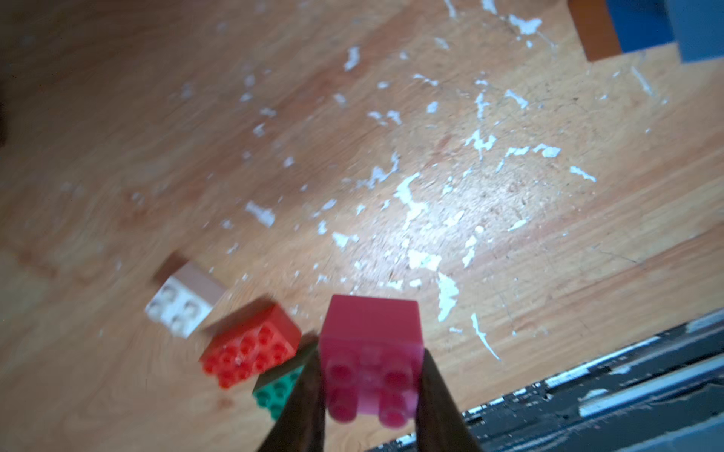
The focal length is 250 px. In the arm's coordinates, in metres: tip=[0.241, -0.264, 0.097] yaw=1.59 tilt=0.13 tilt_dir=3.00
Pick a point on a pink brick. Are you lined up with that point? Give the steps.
Pink brick: at (370, 353)
Where the gripper would land: (366, 361)
Offset right in the image ~ 0.001 m
Offset up in the image ~ 0.015 m
Image right, in the arm's axes = (cos(yaw), sin(yaw)) = (cos(1.59), sin(1.59)) = (-0.019, 1.000)
Image up, in the arm's axes = (-sin(yaw), cos(yaw)) = (-1.000, -0.019)
Move = offset right * image right + offset up * image up = 0.001 * (-0.019, 1.000) + 0.015 * (-1.000, -0.019) = (-0.015, 0.001) m
New position = tip + move = (0.241, -0.264) + (-0.015, 0.001) = (0.226, -0.263) m
Distance to move = sqrt((-0.015)**2 + 0.001**2) = 0.015 m
Lined up (within 0.02 m)? 0.015 < 0.02, so yes
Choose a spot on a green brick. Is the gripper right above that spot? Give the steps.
Green brick: at (278, 390)
Where the gripper would land: (366, 361)
Offset right in the image ~ -0.066 m
Offset up in the image ~ -0.096 m
Image right, in the arm's axes = (cos(yaw), sin(yaw)) = (cos(1.59), sin(1.59)) = (-0.019, 1.000)
Image up, in the arm's axes = (-sin(yaw), cos(yaw)) = (-1.000, -0.019)
Move = offset right * image right + offset up * image up = -0.066 * (-0.019, 1.000) + (-0.096) * (-1.000, -0.019) = (0.097, -0.064) m
New position = tip + move = (0.241, -0.264) + (0.097, -0.064) = (0.338, -0.328) m
Distance to move = sqrt(0.097**2 + (-0.064)**2) = 0.116 m
Lined up (within 0.02 m)? 0.116 >= 0.02, so no
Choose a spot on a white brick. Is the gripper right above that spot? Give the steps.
White brick: at (179, 304)
Where the gripper would land: (366, 361)
Offset right in the image ~ -0.118 m
Offset up in the image ~ -0.022 m, ignoring height (the point only appears above the landing spot because of the viewpoint)
Image right, in the arm's axes = (cos(yaw), sin(yaw)) = (cos(1.59), sin(1.59)) = (-0.019, 1.000)
Image up, in the arm's axes = (-sin(yaw), cos(yaw)) = (-1.000, -0.019)
Move = offset right * image right + offset up * image up = -0.118 * (-0.019, 1.000) + (-0.022) * (-1.000, -0.019) = (0.024, -0.118) m
New position = tip + move = (0.241, -0.264) + (0.024, -0.118) = (0.265, -0.382) m
Distance to move = sqrt(0.024**2 + (-0.118)**2) = 0.120 m
Lined up (within 0.02 m)? 0.120 >= 0.02, so no
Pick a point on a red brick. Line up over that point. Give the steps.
Red brick: at (251, 347)
Where the gripper would land: (366, 361)
Offset right in the image ~ -0.078 m
Offset up in the image ~ -0.056 m, ignoring height (the point only appears above the landing spot because of the viewpoint)
Image right, in the arm's axes = (cos(yaw), sin(yaw)) = (cos(1.59), sin(1.59)) = (-0.019, 1.000)
Image up, in the arm's axes = (-sin(yaw), cos(yaw)) = (-1.000, -0.019)
Move = offset right * image right + offset up * image up = -0.078 * (-0.019, 1.000) + (-0.056) * (-1.000, -0.019) = (0.057, -0.077) m
New position = tip + move = (0.241, -0.264) + (0.057, -0.077) = (0.298, -0.341) m
Distance to move = sqrt(0.057**2 + (-0.077)**2) = 0.096 m
Already lined up (within 0.02 m)? 0.096 >= 0.02, so no
